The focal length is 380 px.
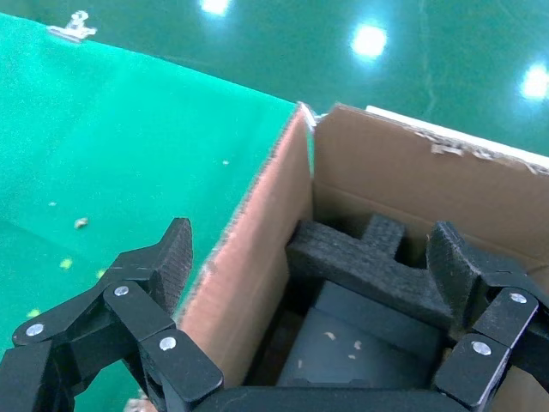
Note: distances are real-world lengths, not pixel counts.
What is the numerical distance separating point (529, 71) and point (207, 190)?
1.599 feet

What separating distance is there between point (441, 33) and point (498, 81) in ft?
0.37

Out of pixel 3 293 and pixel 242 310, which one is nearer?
pixel 242 310

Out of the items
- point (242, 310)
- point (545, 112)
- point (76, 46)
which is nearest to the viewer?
point (242, 310)

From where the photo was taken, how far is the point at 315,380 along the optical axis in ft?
1.54

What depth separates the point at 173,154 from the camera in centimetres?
54.4

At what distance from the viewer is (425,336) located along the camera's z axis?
45.3cm

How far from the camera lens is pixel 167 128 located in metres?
0.56

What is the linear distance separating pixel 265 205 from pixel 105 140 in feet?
1.15

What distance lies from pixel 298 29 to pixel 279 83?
10.4 cm

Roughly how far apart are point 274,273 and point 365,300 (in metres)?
0.13

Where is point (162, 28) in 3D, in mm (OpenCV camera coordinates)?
(-184, -293, 625)

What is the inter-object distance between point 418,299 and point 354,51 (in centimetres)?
37.5

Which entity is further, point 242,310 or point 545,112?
point 545,112

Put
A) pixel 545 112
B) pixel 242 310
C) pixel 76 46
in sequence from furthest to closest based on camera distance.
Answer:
pixel 76 46
pixel 545 112
pixel 242 310

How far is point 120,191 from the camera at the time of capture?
0.53 m

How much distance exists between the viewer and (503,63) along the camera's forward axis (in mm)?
527

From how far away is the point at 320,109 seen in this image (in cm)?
54.2

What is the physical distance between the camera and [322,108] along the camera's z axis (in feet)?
1.78

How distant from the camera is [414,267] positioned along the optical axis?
46.0 cm

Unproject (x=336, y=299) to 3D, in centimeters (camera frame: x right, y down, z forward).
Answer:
(8.1, 12.1, 48.0)

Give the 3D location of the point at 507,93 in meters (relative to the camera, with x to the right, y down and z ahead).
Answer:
(0.327, -0.157, 0.510)

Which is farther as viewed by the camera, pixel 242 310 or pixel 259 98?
pixel 259 98
